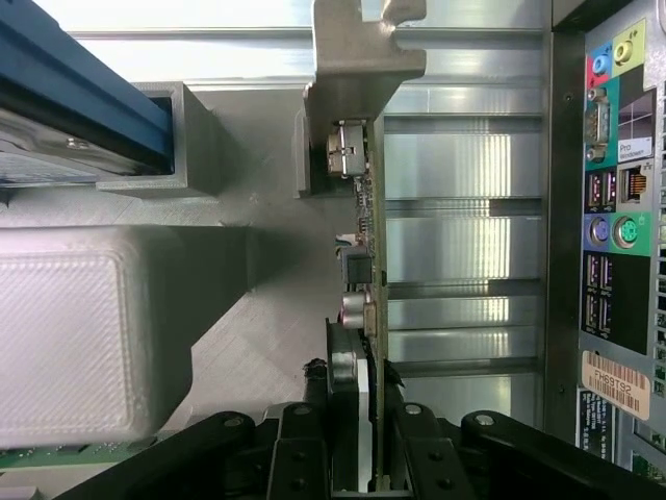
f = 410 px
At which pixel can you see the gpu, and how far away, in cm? 370,228, 12 cm
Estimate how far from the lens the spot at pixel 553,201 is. 18 cm
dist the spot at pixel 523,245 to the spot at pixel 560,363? 6 cm
